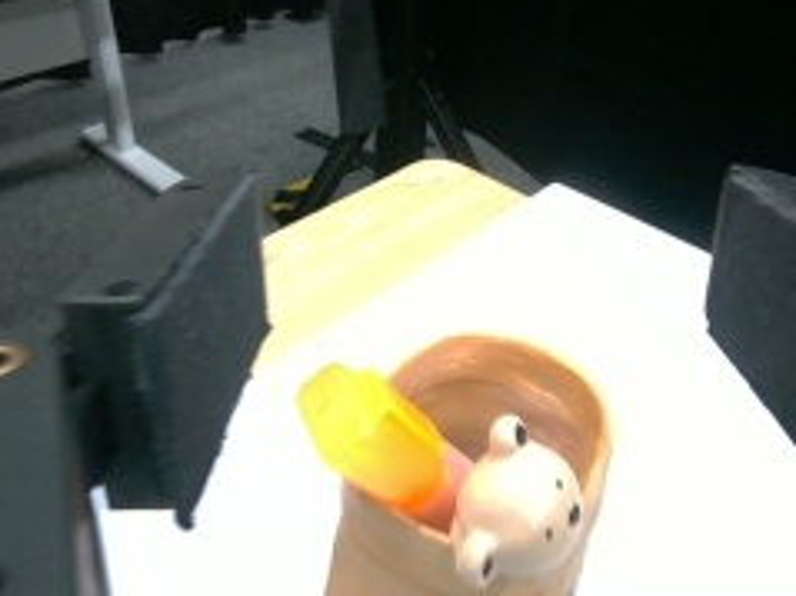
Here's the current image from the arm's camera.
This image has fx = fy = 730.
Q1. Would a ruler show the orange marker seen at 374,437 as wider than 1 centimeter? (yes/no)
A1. yes

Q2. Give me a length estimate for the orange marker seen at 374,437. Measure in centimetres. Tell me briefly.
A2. 4.4 centimeters, roughly.

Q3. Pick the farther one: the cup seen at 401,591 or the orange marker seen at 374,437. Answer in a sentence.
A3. The more distant is the cup.

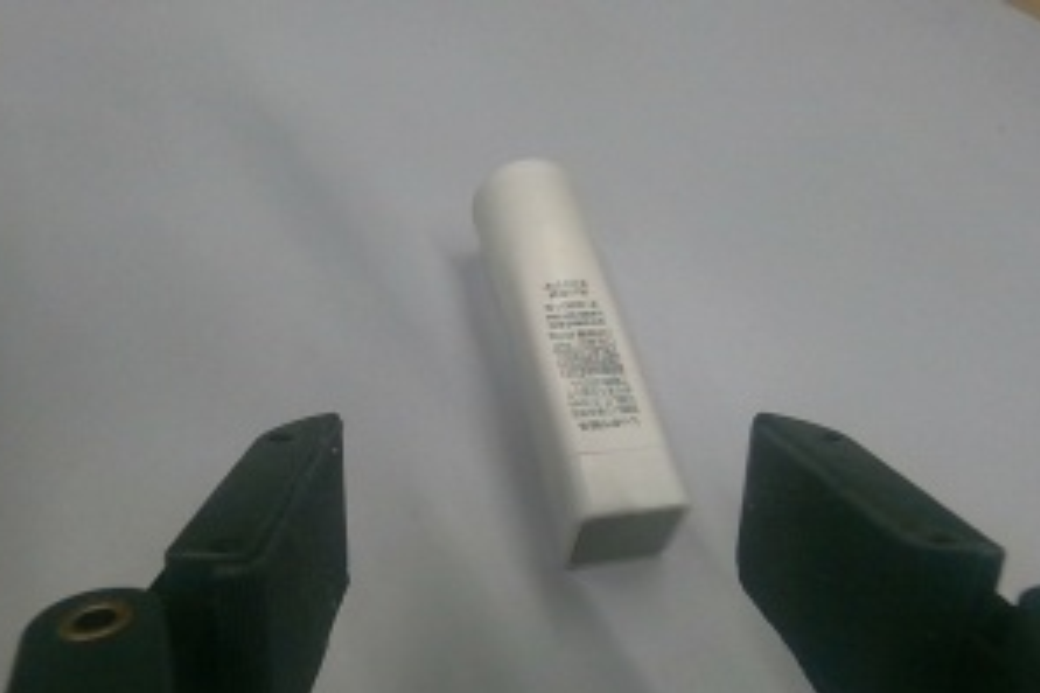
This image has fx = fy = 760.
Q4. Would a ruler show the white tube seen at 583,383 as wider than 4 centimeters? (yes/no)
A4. no

